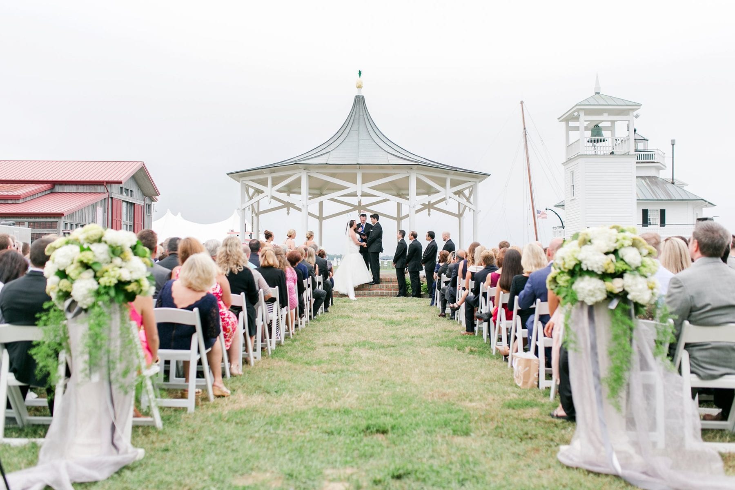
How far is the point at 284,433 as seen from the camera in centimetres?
455

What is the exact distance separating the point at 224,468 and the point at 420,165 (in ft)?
50.9

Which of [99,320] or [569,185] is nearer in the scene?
[99,320]

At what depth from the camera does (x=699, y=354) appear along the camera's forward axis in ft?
14.1

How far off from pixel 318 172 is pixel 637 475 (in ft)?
54.7

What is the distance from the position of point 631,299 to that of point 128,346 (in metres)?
3.19

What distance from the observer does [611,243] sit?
3717 millimetres

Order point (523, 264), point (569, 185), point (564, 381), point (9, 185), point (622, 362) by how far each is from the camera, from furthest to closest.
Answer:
point (569, 185) → point (9, 185) → point (523, 264) → point (564, 381) → point (622, 362)

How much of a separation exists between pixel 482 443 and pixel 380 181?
14776 mm

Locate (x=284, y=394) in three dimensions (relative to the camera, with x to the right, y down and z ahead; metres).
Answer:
(-0.80, 1.44, 5.85)

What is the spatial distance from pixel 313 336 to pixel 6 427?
18.3 ft

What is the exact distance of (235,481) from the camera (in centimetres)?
357

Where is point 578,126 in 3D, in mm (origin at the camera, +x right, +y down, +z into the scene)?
(12833, -7193, 36969)

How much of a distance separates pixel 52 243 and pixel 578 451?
364cm

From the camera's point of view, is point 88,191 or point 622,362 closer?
point 622,362

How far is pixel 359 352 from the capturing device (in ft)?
27.1

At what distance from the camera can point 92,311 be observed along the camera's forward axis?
3826 mm

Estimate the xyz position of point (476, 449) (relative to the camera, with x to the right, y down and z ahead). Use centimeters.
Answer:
(75, 140, 416)

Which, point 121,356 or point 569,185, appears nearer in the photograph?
point 121,356

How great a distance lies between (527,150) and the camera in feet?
115

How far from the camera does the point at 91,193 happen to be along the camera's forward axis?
25344 millimetres

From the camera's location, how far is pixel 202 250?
6160 mm

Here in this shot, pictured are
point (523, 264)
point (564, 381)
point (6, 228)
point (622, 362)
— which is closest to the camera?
point (622, 362)
